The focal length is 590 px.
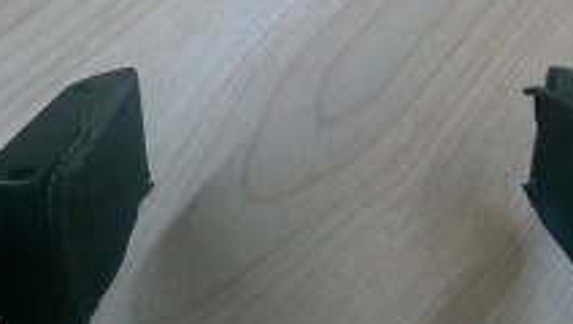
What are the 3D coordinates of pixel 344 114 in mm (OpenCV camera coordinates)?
(12, -10, 120)

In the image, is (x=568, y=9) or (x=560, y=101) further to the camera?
(x=568, y=9)

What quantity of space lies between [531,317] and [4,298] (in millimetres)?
85

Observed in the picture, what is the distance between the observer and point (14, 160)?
7.3cm

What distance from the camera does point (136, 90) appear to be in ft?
0.316

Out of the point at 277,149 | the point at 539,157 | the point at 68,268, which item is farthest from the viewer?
the point at 277,149

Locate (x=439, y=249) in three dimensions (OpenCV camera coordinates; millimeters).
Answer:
(29, 16, 110)

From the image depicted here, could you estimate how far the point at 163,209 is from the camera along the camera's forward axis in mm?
116

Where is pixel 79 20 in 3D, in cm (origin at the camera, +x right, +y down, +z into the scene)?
(-4.7, -3.2, 13.2)

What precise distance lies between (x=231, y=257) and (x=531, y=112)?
0.067 metres

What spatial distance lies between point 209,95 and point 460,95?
0.052 m

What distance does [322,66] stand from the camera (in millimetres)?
124

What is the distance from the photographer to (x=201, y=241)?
113 mm

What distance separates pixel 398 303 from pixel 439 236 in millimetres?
15

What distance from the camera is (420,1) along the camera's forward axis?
0.128 m

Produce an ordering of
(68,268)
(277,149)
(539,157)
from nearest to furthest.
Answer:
(68,268)
(539,157)
(277,149)

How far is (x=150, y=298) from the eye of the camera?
11.1 centimetres

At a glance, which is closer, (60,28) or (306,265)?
(306,265)

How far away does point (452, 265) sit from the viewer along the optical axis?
10.9 centimetres

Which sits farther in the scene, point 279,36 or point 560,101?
point 279,36

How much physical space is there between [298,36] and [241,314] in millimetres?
59

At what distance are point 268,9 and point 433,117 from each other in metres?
0.044

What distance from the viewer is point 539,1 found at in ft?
0.416
